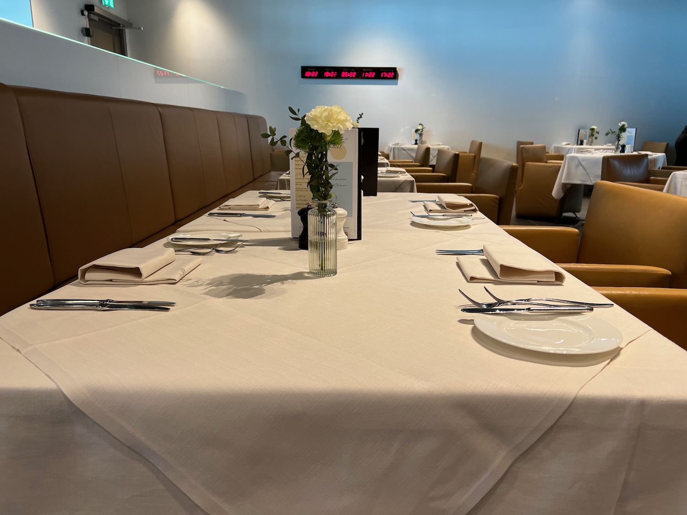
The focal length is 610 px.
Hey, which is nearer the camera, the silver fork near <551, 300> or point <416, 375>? That would be point <416, 375>.
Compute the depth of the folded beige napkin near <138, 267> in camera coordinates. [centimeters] Roughly 89.4cm from the viewpoint.
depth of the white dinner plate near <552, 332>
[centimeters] Roughly 73.2cm.
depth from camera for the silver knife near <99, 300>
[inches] Depth: 32.3in.
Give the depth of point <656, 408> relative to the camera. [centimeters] 62.0cm from the camera.
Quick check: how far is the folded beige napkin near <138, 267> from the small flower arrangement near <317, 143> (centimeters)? Around 32.2cm.
